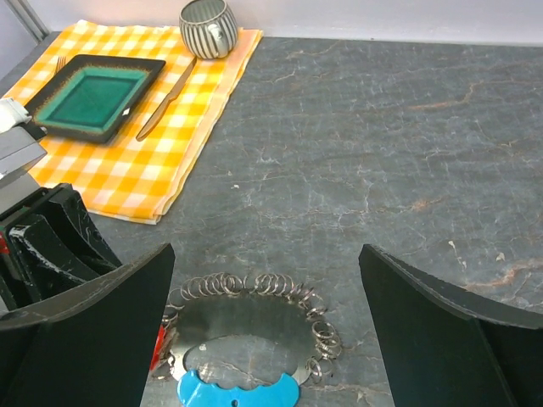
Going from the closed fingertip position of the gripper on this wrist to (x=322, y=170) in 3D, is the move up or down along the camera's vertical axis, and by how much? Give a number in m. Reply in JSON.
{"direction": "up", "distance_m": 0.065}

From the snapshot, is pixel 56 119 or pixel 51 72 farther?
pixel 51 72

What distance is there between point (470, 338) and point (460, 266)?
322 millimetres

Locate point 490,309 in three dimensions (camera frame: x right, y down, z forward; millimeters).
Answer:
(51, 24, 76)

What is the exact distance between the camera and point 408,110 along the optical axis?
0.48 m

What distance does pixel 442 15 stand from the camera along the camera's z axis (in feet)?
1.79

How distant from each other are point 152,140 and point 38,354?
0.48m

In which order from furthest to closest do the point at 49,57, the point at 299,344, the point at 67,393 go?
the point at 49,57, the point at 299,344, the point at 67,393

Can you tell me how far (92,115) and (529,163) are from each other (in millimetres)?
643

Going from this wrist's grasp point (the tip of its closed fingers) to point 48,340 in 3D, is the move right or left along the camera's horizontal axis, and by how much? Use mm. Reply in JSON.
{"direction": "left", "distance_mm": 43}

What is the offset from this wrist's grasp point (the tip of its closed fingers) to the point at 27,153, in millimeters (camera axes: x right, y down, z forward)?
(-155, -54, 63)

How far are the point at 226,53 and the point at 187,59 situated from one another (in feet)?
0.28

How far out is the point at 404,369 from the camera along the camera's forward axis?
10.2 cm

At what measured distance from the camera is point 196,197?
1.453 feet

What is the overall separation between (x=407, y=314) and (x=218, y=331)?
0.28 m

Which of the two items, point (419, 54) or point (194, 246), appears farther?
point (419, 54)

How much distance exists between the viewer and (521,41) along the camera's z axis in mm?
530

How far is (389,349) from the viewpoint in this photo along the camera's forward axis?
11.4 cm

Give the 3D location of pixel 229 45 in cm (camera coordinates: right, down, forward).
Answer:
(-7.0, -27.6, 57.3)

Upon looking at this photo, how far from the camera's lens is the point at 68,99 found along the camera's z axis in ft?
1.93

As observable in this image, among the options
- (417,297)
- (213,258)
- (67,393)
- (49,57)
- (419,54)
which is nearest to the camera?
(67,393)

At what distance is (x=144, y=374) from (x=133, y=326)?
0.074 ft

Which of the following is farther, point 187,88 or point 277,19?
point 277,19

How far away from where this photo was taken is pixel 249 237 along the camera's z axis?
39.9cm

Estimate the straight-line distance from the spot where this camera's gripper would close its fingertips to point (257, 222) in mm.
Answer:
260

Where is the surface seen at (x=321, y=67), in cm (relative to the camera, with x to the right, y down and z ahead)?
(8.8, -23.1, 55.7)

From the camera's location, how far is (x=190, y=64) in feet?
1.99
